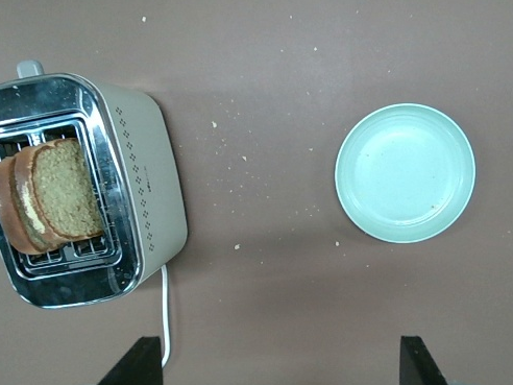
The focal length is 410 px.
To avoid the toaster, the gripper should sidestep right.
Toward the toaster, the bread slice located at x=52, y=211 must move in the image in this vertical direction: up.
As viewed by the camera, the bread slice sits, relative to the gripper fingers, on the left.
